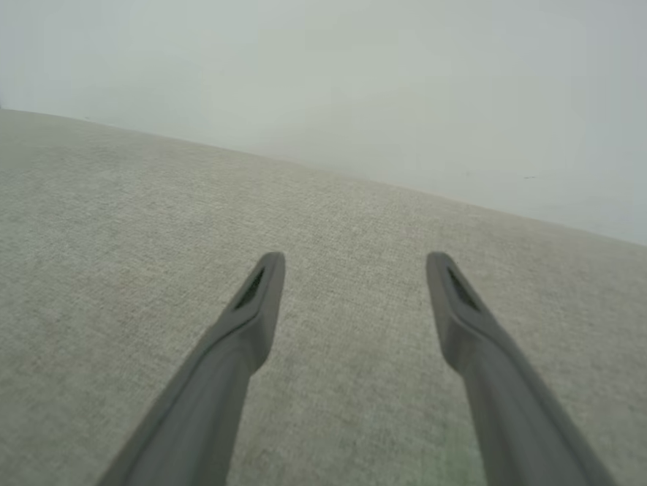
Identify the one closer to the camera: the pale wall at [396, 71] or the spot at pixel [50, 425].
The nearer one is the spot at pixel [50, 425].

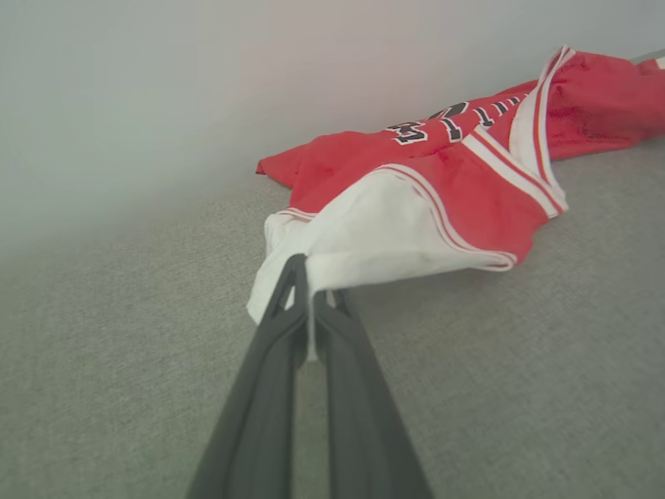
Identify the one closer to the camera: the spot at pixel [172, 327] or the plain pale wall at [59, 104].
The nearer one is the spot at pixel [172, 327].

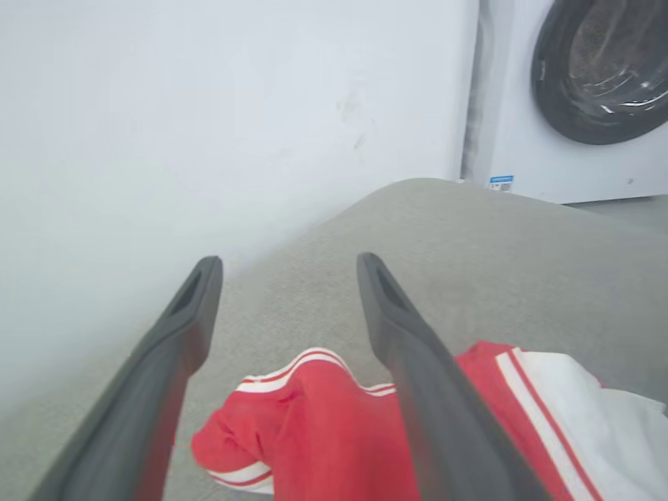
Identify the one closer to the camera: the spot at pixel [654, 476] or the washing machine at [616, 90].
The nearer one is the spot at pixel [654, 476].

